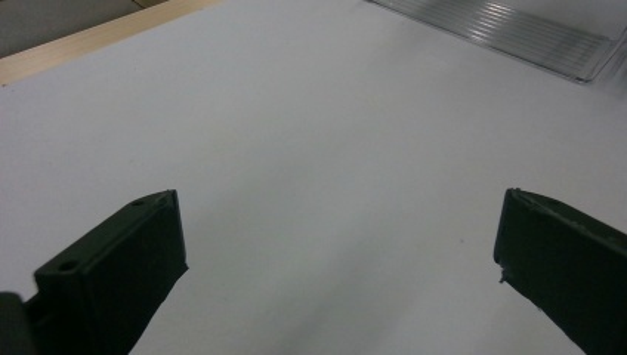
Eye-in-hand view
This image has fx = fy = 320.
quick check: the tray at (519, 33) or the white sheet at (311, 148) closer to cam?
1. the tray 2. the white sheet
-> 2
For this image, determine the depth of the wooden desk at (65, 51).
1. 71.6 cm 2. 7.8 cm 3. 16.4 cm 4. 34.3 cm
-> 4
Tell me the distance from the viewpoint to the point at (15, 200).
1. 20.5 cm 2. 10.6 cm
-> 1
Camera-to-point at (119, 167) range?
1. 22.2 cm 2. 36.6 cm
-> 1
